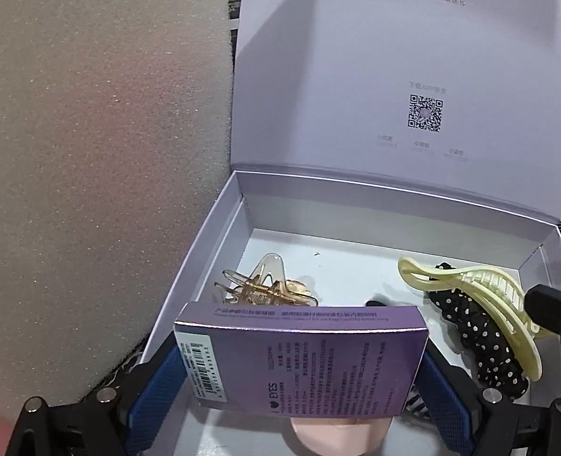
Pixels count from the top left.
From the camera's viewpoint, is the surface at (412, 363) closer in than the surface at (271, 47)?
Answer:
yep
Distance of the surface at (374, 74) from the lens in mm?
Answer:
137
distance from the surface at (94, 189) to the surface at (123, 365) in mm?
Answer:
122
